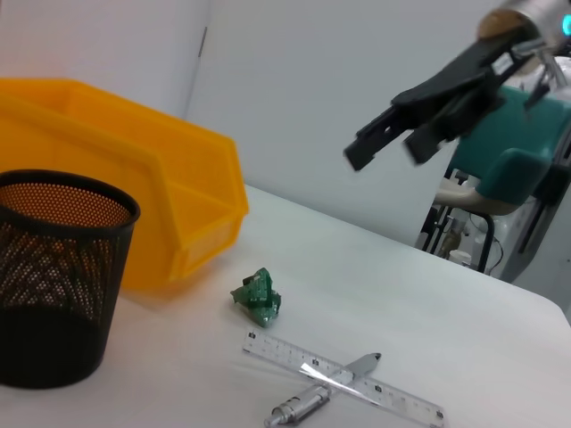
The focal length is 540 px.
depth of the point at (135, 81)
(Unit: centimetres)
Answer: 68.8 centimetres.
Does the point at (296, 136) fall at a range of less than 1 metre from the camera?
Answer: Yes.
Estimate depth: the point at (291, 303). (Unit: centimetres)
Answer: 50.3 centimetres.
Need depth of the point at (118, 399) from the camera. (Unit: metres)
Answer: 0.320 metres.
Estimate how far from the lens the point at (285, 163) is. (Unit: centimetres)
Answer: 83.8 centimetres.
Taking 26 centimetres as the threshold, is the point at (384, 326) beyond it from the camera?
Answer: Yes.
